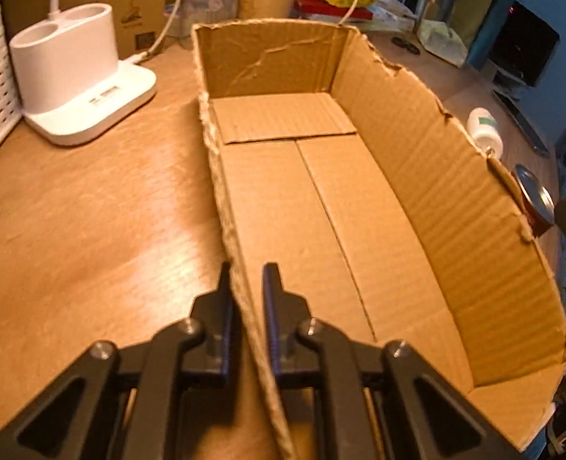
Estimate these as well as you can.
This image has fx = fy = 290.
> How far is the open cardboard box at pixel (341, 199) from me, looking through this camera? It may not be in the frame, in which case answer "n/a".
17.4 cm.
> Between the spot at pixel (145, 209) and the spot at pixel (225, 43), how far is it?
13.4 cm.
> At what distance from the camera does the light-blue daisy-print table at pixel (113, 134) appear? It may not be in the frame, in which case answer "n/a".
n/a
